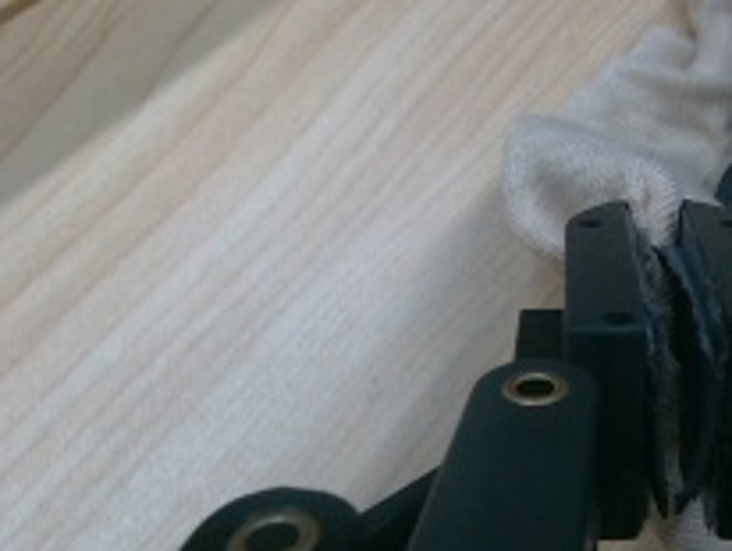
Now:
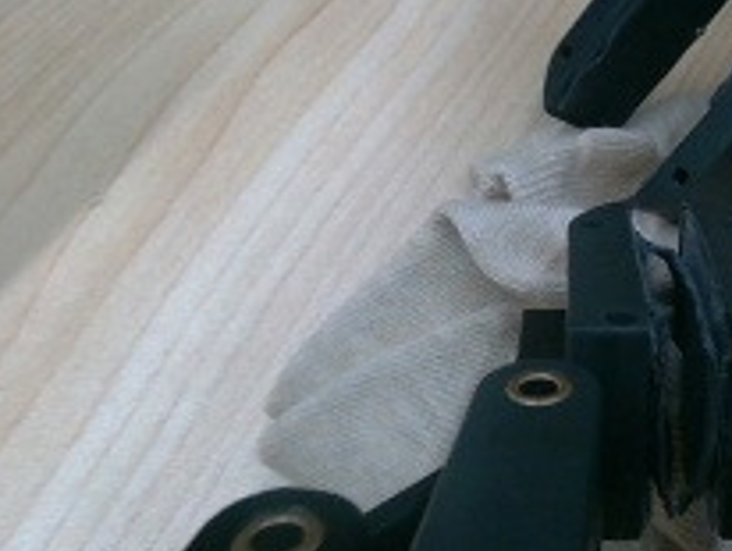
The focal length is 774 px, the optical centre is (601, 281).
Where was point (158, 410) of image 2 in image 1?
[365, 123]
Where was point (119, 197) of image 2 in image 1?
out of view
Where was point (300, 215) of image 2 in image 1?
[472, 13]
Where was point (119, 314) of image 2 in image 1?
[333, 57]
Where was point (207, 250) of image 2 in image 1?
[401, 26]
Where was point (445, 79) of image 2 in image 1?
out of view
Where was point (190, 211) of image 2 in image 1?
out of view
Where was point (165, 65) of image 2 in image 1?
out of view
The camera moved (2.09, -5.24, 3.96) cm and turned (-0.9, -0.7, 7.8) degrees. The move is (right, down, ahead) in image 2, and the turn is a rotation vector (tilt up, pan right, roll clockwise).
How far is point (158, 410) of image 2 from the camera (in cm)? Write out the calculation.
Match in image 1: (365, 123)
Lens distortion: small
With the camera's turn undone = (365, 123) rotated by (0.9, 0.7, -7.8) degrees = (355, 144)
Shift in y = 144 - 410 = -266 px
Pixels from centre = 144 - 281 = -137 px
Depth = (focal length × move down - pixels from centre × move ahead) / shift = (774 × (-5.24) - (-137) × 3.96) / (-266) = (-4055.76 - (-542.52)) / (-266) = -3513.24 / (-266) = 13.2 cm
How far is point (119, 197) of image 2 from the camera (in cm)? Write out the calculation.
Match in image 1: out of view, so can't triangulate
Depth ≈ 15.4 cm
